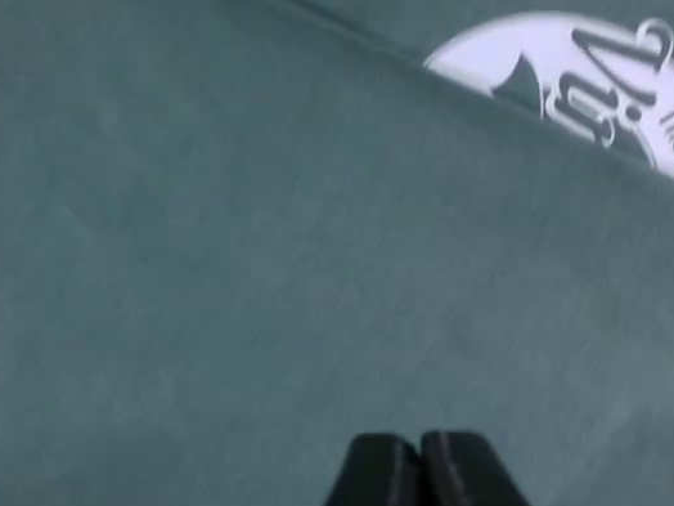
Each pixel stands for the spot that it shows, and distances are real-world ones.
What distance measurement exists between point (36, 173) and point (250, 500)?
9.3 cm

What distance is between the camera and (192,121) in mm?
279

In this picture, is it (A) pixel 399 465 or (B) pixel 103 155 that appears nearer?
(A) pixel 399 465

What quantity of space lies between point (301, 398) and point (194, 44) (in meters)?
0.089

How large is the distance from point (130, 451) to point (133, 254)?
4.5cm

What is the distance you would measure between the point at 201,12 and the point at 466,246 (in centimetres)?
8.6

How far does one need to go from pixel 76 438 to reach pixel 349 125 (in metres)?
0.096

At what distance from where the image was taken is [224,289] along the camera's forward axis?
0.896 ft

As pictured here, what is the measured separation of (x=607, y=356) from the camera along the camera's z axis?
10.36 inches

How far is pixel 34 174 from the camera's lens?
28.2cm

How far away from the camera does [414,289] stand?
0.882 ft

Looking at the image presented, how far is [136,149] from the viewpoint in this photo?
0.280 meters

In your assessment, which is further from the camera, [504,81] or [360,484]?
[504,81]

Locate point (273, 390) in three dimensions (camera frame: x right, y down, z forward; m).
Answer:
(-0.015, 0.032, 0.270)

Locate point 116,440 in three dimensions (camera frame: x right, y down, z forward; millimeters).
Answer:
(-51, 43, 272)

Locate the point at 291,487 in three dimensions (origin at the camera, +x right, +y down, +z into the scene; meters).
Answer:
(-0.010, 0.053, 0.269)

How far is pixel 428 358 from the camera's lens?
267 millimetres

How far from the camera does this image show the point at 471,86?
275 mm

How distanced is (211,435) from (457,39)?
11.0cm

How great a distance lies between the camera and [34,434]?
0.897 feet

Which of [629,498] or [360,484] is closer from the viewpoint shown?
[360,484]
